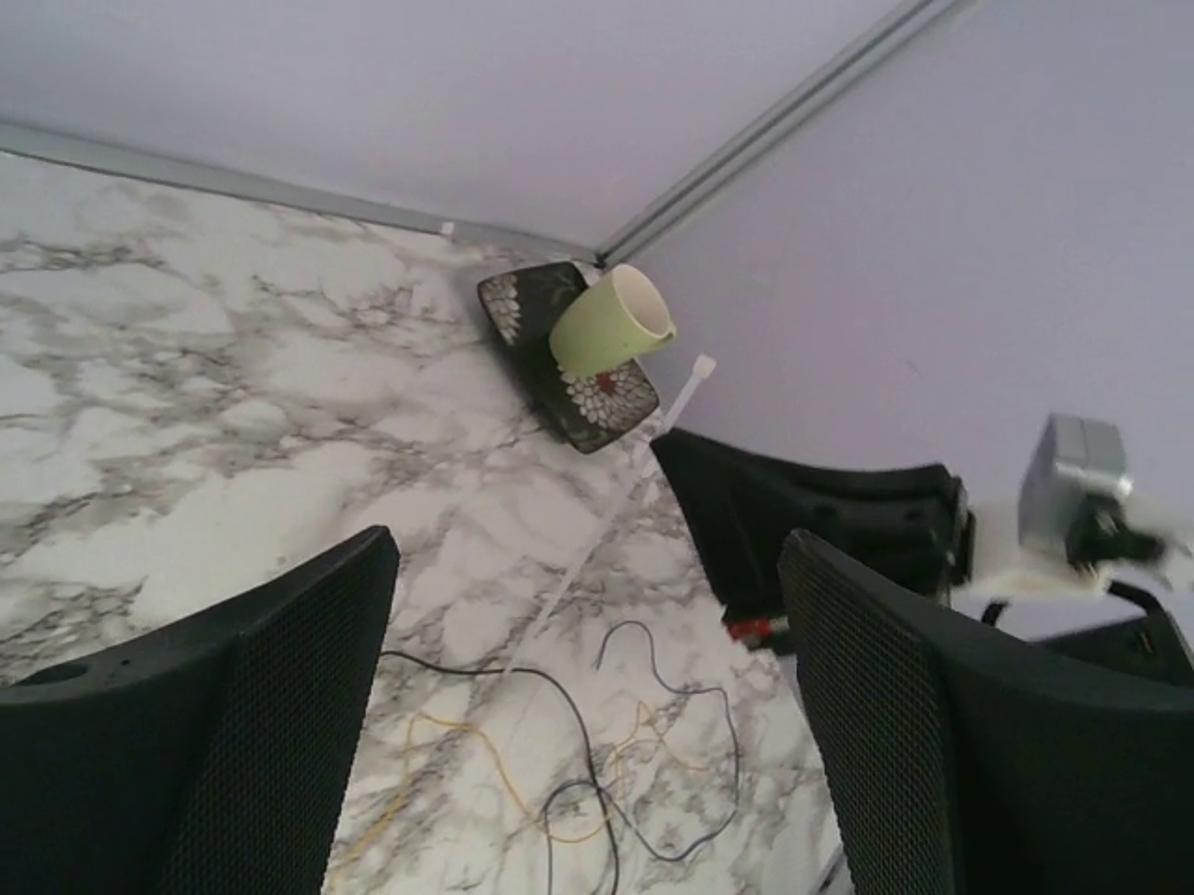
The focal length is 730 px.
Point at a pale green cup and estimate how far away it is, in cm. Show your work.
Pixel: (620, 321)
Endpoints: (551, 350), (660, 296)
Size in the image = √((660 - 551)² + (350 - 296)²) = 122 px
Real size ≈ 12.1 cm
Depth = focal length × real size / size in the image = 730 × 12.1 / 122 = 72.4 cm
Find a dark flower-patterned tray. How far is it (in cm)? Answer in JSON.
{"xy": [599, 409], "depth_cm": 75.9}
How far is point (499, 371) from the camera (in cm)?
68.2
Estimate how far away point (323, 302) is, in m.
0.56
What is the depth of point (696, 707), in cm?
67.6
